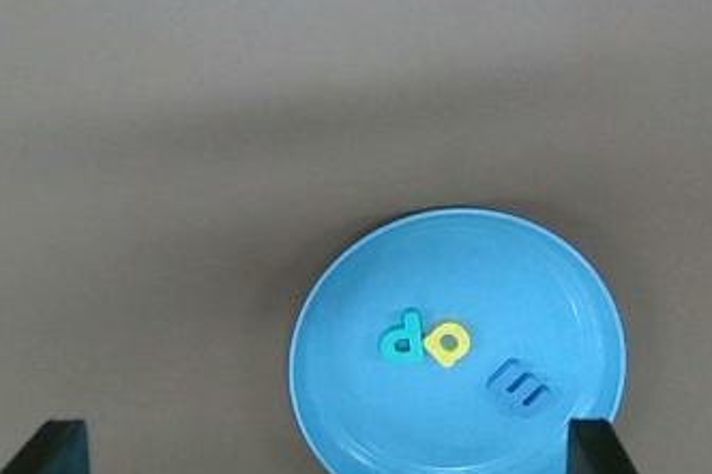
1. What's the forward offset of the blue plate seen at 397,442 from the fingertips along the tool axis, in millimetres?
333
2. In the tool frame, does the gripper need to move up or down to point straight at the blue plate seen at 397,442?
down
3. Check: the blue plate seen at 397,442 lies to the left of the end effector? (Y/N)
N.
